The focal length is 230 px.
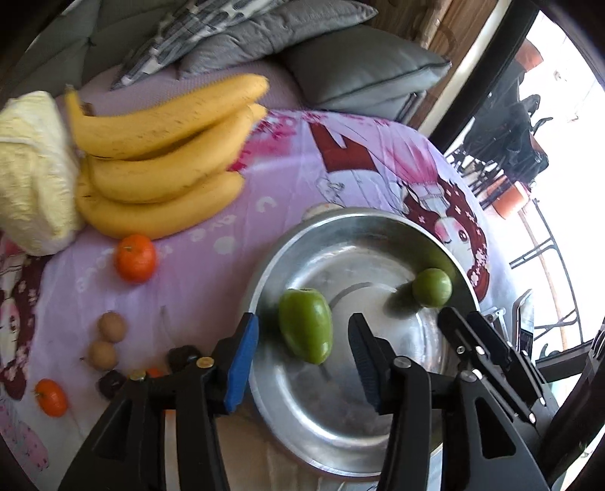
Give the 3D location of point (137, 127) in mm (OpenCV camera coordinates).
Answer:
(-123, -99, 119)

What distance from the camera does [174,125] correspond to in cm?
13.7

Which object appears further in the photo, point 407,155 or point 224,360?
point 407,155

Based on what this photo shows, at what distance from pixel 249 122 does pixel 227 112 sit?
0.100 feet

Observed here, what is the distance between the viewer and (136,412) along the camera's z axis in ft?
0.15

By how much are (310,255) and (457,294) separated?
0.16 metres

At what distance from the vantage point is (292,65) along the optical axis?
354 millimetres

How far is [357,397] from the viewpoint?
0.16 metres

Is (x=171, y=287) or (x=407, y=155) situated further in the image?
(x=407, y=155)

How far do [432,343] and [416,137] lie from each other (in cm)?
38.2

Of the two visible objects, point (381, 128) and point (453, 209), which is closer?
point (453, 209)

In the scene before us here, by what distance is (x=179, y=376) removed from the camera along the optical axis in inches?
2.74

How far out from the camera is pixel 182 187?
0.16 m

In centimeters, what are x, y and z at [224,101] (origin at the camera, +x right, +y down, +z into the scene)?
(-6.3, -12.9, 15.0)

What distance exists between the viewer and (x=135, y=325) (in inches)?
5.80

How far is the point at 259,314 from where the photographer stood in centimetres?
15.5

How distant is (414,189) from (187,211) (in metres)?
0.28

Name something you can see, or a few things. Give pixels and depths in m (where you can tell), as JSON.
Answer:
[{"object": "elongated green fruit", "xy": [306, 325], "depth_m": 0.146}, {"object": "pink printed cloth", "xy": [295, 178], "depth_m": 0.247}, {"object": "steel basin", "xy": [272, 257], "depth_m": 0.166}, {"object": "pale napa cabbage", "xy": [30, 181]}, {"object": "mandarin", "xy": [135, 258], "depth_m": 0.145}]
